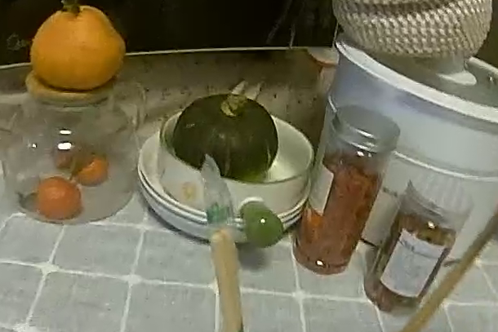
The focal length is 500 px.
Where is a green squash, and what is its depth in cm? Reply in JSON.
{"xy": [227, 128], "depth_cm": 44.9}
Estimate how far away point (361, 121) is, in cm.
39.0
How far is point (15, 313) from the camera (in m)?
0.365
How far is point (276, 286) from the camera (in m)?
0.431
